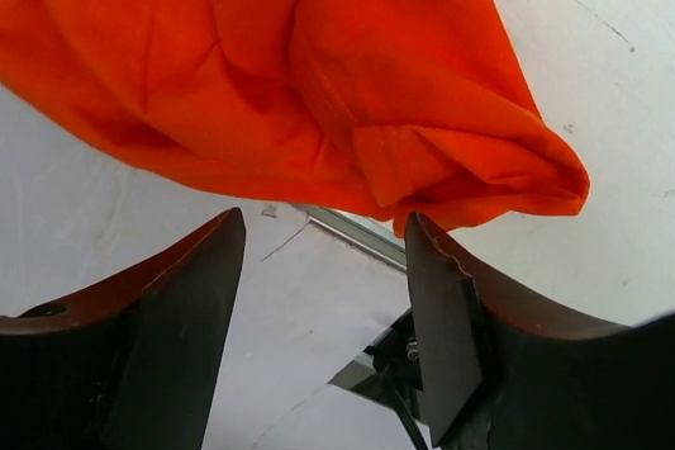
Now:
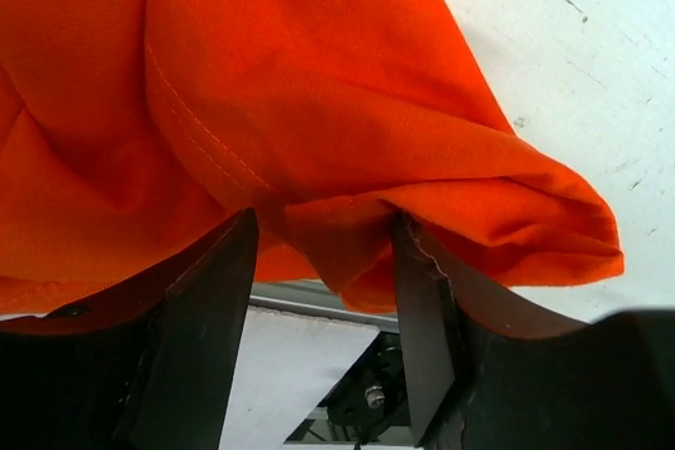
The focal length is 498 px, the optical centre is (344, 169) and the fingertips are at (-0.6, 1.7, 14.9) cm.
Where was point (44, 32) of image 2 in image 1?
out of view
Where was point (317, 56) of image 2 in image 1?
[401, 35]
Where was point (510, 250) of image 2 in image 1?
[504, 189]
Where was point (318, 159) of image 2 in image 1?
[384, 99]
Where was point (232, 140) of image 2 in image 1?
[334, 79]
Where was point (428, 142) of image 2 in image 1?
[460, 95]
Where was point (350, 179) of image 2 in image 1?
[405, 116]
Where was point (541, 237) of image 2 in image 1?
[529, 185]
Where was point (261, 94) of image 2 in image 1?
[358, 52]
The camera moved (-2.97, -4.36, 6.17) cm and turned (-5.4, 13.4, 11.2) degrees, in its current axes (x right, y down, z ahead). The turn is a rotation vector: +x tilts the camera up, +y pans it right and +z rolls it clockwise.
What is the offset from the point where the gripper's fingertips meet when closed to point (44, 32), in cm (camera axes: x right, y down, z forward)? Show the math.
Match in image 1: out of view, so can't triangulate
Estimated depth ≈ 13.0 cm
Right of the camera = (x − centre x) × depth / focal length = (44 − 344) × 13.0 / 498 = -7.8 cm
Down from the camera = (y − centre y) × depth / focal length = (32 − 169) × 13.0 / 498 = -3.6 cm
Offset = (right, down, depth) − fingertips = (-7.8, -3.6, 13.0) − (-0.6, 1.7, 14.9) = (-7.2, -5.3, -1.9) cm
Would closing now pinch that exact spot? no
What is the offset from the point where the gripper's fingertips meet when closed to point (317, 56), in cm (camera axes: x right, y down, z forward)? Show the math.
Match in image 1: (401, 35)
Lens distortion: small
Without the rotation = (401, 35) rotated by (5.4, -13.4, -11.2) degrees = (252, -15)
Shift in y = -15 − 56 = -71 px
Pixels from centre = -15 − 169 = -184 px
Depth = (focal length × move down − pixels from centre × move ahead) / shift = (498 × (-4.36) − (-184) × 6.17) / (-71) = (-2171.28 − (-1135.28)) / (-71) = -1036 / (-71) = 14.6 cm
Right of the camera = (x − centre x) × depth / focal length = (317 − 344) × 14.6 / 498 = -0.8 cm
Down from the camera = (y − centre y) × depth / focal length = (56 − 169) × 14.6 / 498 = -3.3 cm
Offset = (right, down, depth) − fingertips = (-0.8, -3.3, 14.6) − (-0.6, 1.7, 14.9) = (-0.2, -5.0, -0.3) cm
Would closing now pinch that exact spot? no
